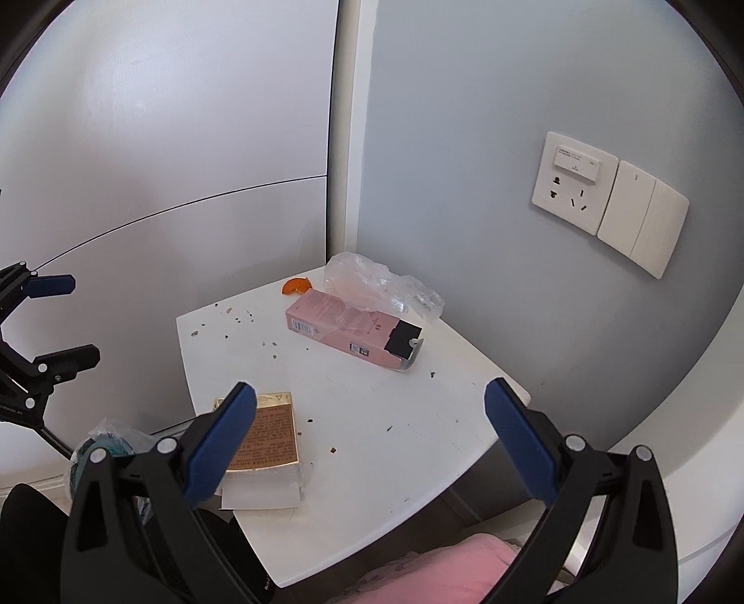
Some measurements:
width of the pink carton: 5.3 cm
the pink carton length estimate: 16.5 cm
